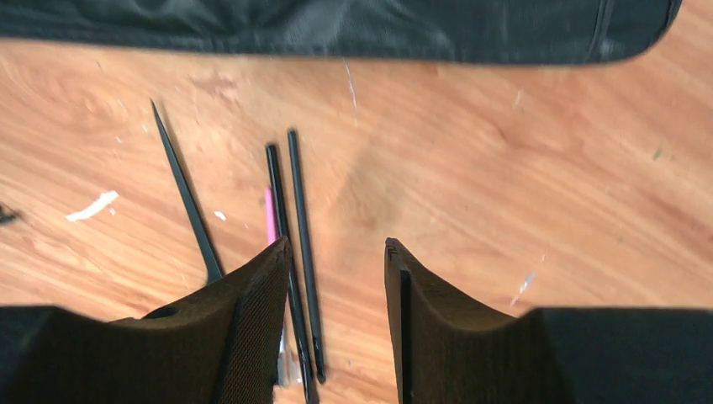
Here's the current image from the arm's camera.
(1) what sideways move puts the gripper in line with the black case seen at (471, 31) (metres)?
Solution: Right by 0.064 metres.
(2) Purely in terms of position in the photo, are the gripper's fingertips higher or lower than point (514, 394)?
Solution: Higher.
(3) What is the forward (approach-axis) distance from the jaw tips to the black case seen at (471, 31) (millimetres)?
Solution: 98 millimetres.
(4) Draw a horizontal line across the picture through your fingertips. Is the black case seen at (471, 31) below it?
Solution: No.
